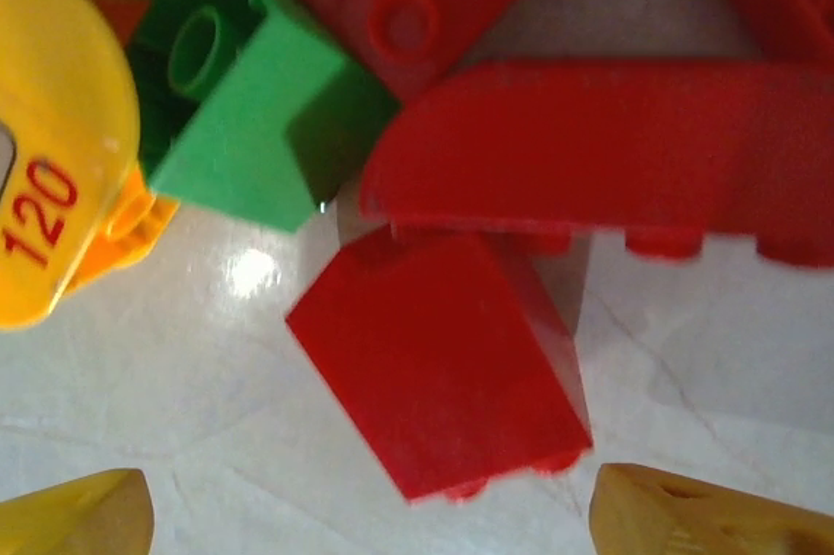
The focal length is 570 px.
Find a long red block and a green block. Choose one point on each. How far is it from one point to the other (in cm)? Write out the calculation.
Long red block: at (669, 153), depth ≈ 6.4 cm
Green block: at (261, 114), depth ≈ 7.8 cm
Offset across the image ≈ 4.9 cm
Depth offset = 7.8 - 6.4 = 1.4 cm
Total distance = √(offset across the image² + depth offset²) = √(4.9² + 1.4²) = 5.1 cm
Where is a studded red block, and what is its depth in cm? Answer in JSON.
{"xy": [436, 338], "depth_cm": 8.1}
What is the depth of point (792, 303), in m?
0.097
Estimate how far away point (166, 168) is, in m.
0.079
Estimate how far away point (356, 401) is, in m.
0.088
